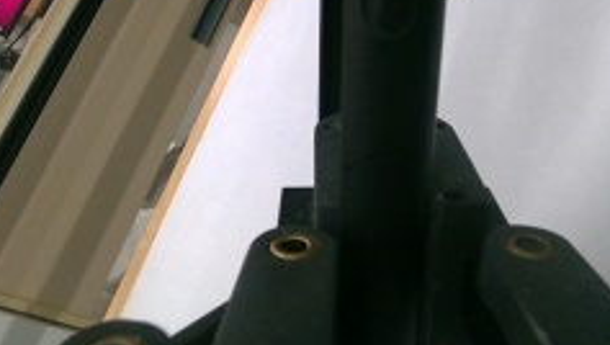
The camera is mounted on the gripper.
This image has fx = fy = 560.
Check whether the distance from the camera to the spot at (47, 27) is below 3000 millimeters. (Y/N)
Y
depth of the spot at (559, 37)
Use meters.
0.214 meters
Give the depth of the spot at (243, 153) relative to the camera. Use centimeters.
40.2 centimeters
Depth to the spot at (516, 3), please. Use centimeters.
24.2 centimeters
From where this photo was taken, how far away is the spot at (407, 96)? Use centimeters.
7.0 centimeters
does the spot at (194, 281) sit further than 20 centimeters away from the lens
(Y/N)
Y
